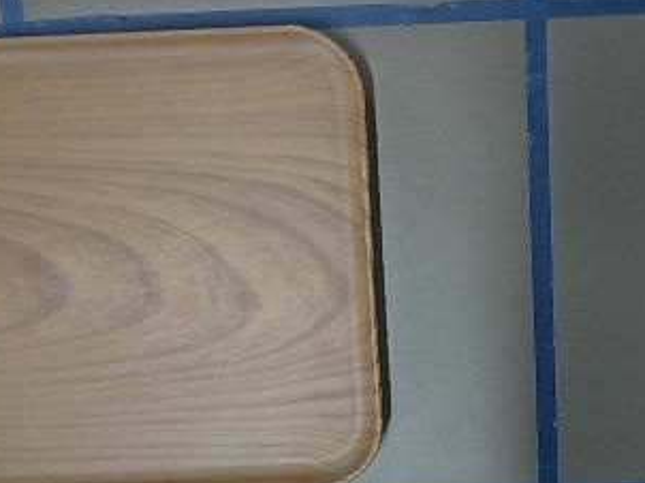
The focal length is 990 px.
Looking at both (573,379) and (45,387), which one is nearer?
(573,379)

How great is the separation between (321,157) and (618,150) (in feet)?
0.466

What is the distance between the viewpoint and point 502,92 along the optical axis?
0.465 m

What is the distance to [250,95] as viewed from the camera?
47.8 centimetres

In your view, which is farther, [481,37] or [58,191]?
[58,191]

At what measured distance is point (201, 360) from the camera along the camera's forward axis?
499 millimetres

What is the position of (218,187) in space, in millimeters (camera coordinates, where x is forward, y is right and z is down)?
(486, -49, -26)

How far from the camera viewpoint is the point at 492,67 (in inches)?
18.27

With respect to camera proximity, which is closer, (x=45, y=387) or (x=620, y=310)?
(x=620, y=310)

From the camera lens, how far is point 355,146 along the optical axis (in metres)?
0.474

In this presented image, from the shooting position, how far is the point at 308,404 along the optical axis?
49.6cm

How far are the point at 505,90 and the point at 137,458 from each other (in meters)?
0.258

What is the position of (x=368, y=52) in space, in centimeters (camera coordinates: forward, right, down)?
(47.0, 2.2, -8.9)

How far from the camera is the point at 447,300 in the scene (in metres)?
0.482

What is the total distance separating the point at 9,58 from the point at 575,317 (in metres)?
0.296

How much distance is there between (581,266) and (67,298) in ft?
0.825

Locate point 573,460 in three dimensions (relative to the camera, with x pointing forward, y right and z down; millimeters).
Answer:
(486, 126, 111)

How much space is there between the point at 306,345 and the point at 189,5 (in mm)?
170

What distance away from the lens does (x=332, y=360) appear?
491 mm

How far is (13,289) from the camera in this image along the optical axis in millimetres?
506

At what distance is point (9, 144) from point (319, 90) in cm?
15.0
